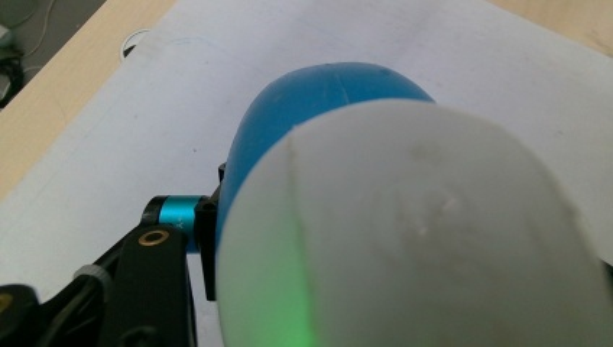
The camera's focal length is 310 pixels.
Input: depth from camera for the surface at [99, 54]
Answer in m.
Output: 0.339m
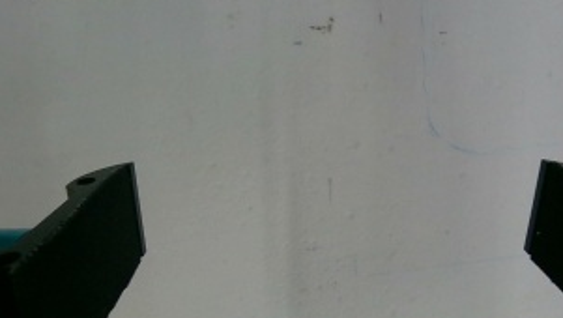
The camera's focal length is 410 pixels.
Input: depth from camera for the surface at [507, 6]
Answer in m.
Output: 0.242m
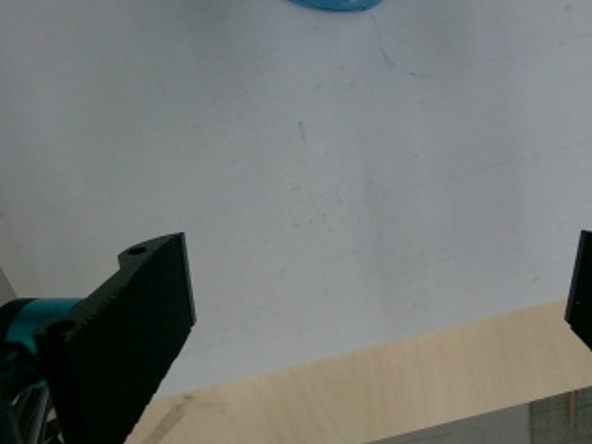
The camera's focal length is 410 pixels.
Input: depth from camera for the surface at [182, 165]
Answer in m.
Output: 0.289m
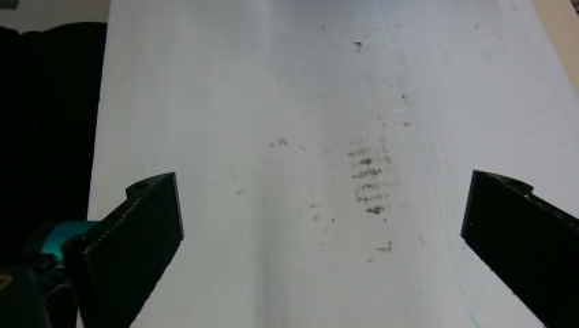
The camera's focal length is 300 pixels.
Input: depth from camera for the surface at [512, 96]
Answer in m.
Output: 0.324m
